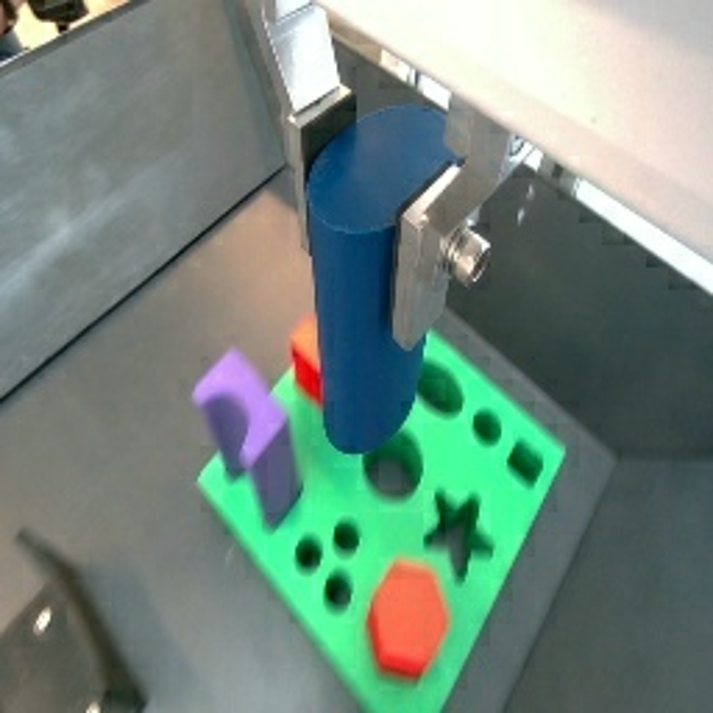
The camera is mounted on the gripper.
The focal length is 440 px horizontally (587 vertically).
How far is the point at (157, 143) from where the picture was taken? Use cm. roughly 52.1 centimeters
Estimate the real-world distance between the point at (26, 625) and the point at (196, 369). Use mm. roughly 221 millimeters
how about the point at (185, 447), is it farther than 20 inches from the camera no
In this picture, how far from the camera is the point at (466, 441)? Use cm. roughly 38.9 centimeters
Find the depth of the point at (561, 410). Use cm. roughly 45.9 centimeters
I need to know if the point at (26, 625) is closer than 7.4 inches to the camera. no
